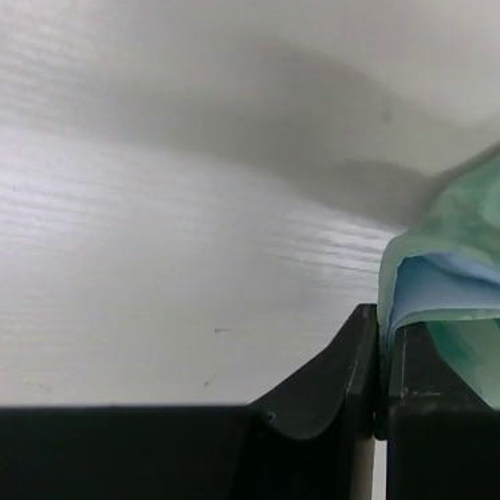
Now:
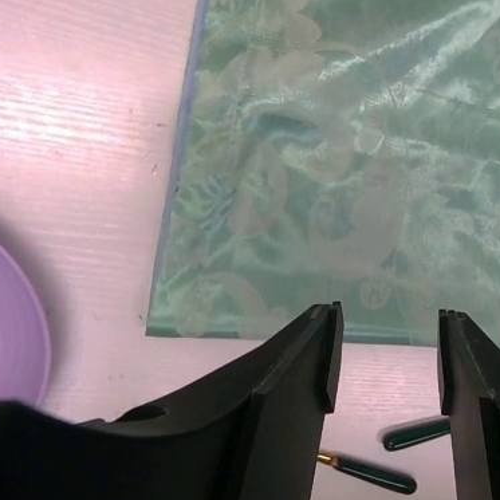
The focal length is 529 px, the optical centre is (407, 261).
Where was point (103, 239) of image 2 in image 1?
hidden
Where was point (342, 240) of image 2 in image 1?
hidden
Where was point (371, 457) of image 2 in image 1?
out of view
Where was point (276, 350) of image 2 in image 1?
on the gripper
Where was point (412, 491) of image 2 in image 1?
out of view
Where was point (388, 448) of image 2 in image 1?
out of view
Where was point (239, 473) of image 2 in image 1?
on the gripper
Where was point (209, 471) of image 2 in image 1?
on the gripper
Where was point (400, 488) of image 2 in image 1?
out of view
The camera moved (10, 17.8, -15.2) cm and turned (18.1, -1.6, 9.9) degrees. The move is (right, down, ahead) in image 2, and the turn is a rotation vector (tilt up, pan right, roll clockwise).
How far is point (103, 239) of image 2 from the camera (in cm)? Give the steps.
Same point in image 1: hidden, so can't triangulate
Estimated depth ≈ 32.4 cm
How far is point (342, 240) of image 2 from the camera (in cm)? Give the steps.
Same point in image 1: hidden, so can't triangulate
Estimated depth ≈ 38.7 cm
